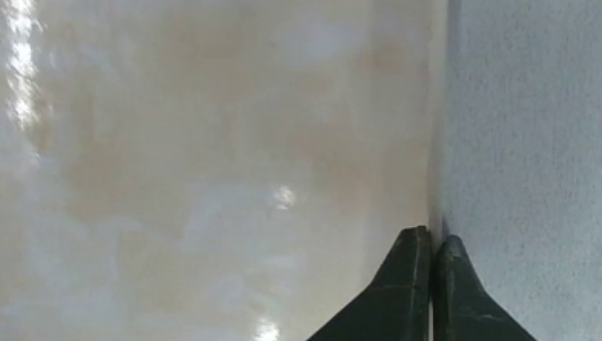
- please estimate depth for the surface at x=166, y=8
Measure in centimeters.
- around 15.3cm
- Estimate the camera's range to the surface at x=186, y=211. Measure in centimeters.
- around 17.4cm
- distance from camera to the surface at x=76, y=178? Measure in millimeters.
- around 171mm
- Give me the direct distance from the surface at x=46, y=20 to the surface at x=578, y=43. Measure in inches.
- around 4.7in
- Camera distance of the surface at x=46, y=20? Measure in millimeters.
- around 155mm
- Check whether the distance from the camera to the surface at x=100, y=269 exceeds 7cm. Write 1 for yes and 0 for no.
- 1
